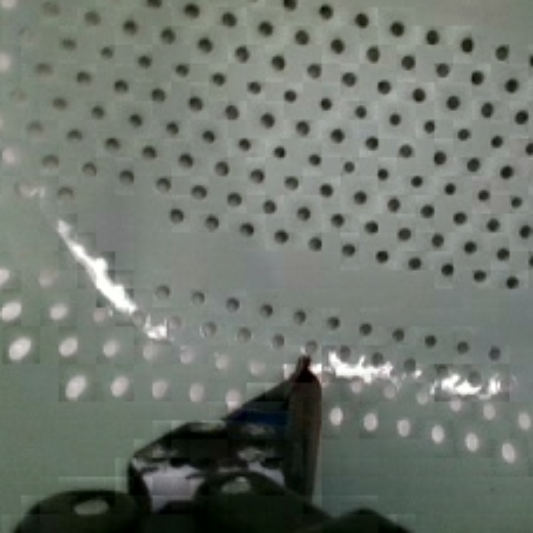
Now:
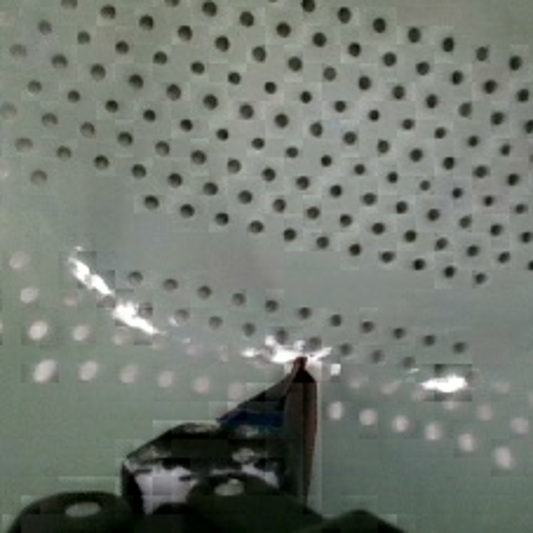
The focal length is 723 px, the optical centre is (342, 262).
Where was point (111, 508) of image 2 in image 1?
on the gripper
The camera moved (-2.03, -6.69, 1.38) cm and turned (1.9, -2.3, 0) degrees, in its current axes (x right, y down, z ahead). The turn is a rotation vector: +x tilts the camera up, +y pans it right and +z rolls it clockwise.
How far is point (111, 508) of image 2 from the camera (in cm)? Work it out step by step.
Same point in image 1: it moves with the camera, so can't triangulate
Depth by eye ≈ 9.7 cm
